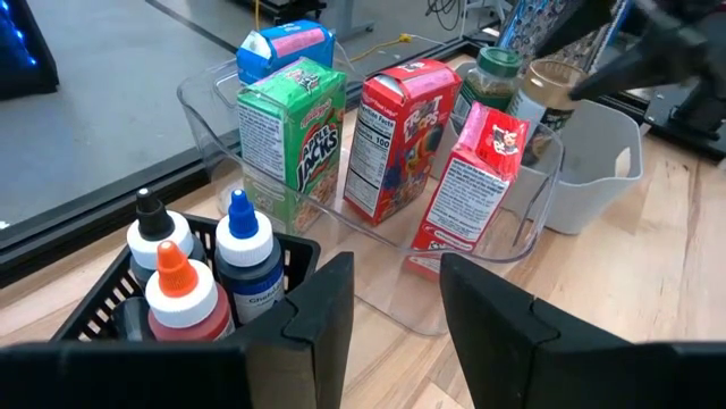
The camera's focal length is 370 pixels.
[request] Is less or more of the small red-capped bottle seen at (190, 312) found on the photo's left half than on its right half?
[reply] more
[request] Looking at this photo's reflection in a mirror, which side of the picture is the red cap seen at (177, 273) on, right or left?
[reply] right
